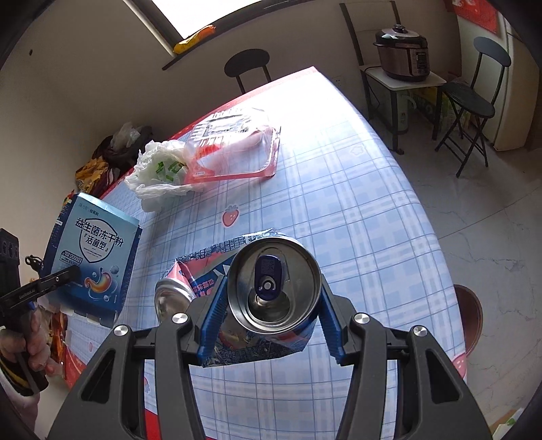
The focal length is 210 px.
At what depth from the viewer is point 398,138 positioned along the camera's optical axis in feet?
3.424

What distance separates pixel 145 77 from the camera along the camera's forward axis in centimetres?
84.3

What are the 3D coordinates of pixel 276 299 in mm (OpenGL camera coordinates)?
(3, -36, -98)

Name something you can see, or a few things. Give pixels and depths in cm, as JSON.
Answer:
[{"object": "torn can", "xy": [274, 284], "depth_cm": 9.9}]

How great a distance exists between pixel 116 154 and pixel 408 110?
1.778 m

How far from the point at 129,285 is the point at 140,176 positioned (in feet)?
0.616

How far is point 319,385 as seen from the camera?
0.128 meters

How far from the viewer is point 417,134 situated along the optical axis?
99.3cm

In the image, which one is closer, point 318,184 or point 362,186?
point 362,186

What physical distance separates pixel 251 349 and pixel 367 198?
16.7cm

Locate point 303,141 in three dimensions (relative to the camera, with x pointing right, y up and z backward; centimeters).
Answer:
(4.6, 11.6, -26.9)

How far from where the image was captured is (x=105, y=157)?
951mm

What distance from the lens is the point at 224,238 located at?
246 millimetres

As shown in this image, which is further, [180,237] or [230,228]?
[180,237]

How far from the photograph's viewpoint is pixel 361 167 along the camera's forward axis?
0.208 meters

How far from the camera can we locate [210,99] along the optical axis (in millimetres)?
1061
